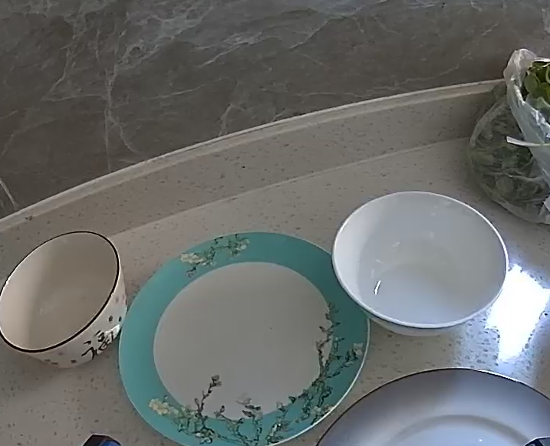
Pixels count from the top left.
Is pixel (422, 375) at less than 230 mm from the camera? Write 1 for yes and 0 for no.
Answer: 0
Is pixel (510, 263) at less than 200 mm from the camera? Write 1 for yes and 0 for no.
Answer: 0
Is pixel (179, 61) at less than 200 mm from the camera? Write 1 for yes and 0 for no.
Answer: 0
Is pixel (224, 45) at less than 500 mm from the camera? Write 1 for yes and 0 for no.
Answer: 1
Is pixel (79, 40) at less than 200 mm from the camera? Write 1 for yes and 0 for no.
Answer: 0
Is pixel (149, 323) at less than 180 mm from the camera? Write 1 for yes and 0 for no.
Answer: 0
